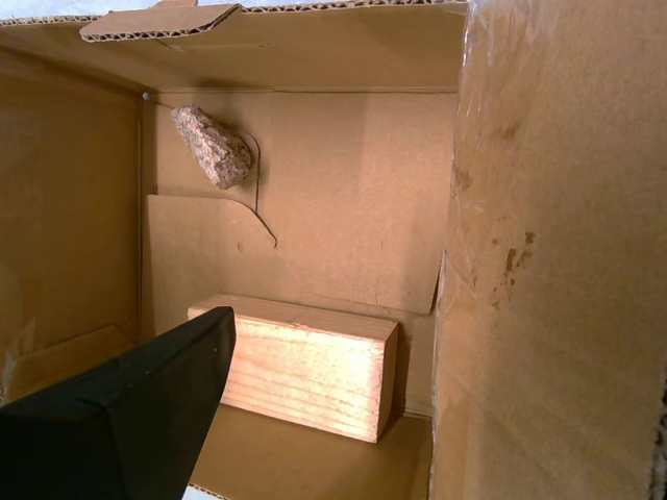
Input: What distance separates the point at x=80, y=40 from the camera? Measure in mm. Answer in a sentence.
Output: It's roughly 187 mm from the lens.
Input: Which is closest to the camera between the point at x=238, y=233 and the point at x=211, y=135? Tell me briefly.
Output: the point at x=211, y=135
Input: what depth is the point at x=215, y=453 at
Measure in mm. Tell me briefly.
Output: Somewhere near 205 mm.
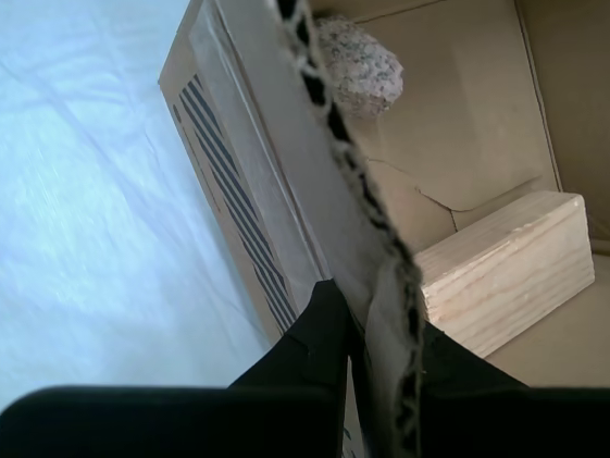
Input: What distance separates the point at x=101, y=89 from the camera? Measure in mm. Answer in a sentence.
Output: It's roughly 221 mm from the lens.
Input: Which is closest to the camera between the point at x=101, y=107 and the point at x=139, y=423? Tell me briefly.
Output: the point at x=139, y=423
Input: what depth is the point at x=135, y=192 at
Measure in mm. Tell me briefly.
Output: Somewhere near 222 mm.
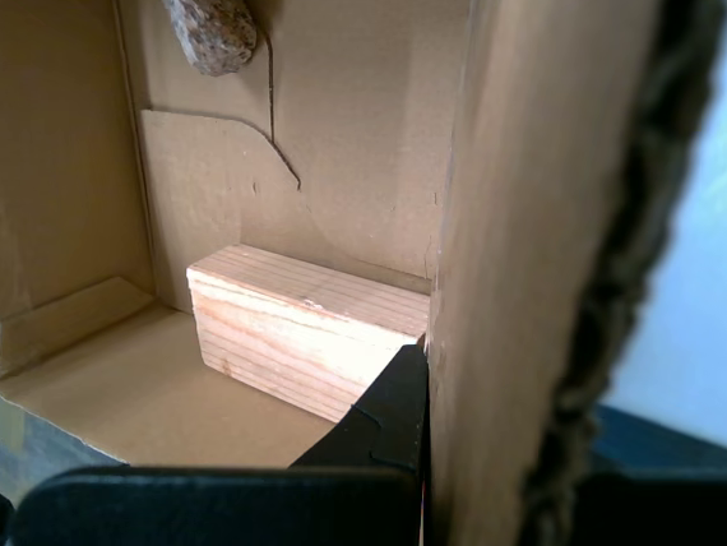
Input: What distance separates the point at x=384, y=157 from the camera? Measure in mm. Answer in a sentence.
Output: It's roughly 230 mm from the lens.
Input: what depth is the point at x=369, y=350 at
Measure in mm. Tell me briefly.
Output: Somewhere near 211 mm.
